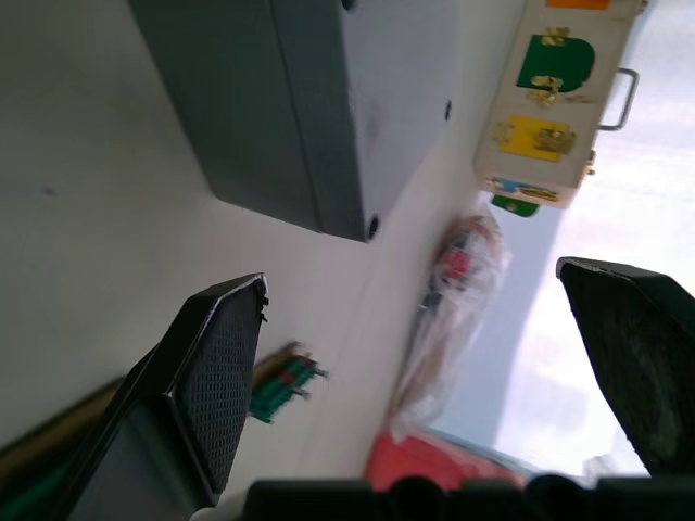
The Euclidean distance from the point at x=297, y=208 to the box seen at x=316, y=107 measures three centimetres.
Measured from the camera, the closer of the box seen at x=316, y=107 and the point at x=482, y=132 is the box seen at x=316, y=107.
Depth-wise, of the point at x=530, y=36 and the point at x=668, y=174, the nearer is the point at x=530, y=36.
